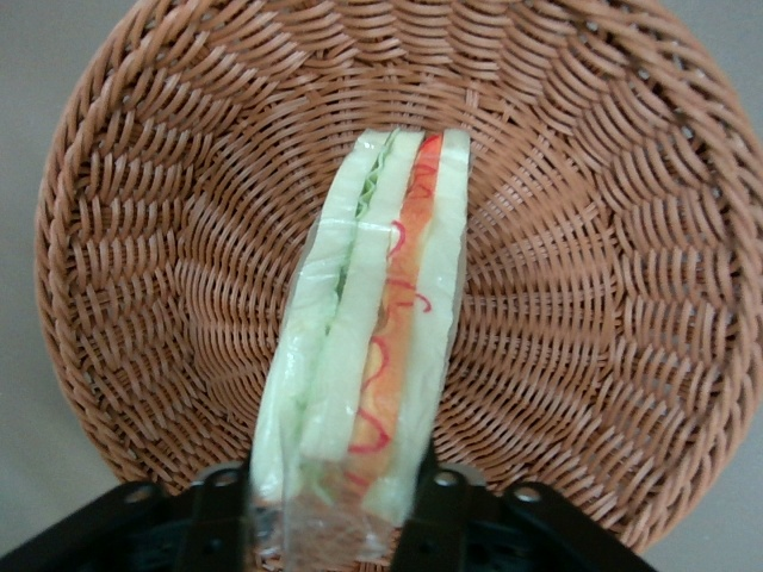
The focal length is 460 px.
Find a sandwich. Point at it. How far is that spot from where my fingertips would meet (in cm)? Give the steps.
Where the fingertips would meet: at (350, 440), depth ≈ 16.3 cm
Sandwich: at (371, 323), depth ≈ 14.0 cm
Forward = object depth - fingertip depth = 14.0 - 16.3 = -2.3 cm
Right of the fingertips ≈ 0.8 cm
Down from the fingertips ≈ -4.3 cm
Total distance = √(forward² + right² + down²) = √((-2.3)² + 0.8² + (-4.3)²) = 4.9 cm
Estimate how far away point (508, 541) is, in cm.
10.3
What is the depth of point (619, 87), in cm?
16.1
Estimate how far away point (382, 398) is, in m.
0.130
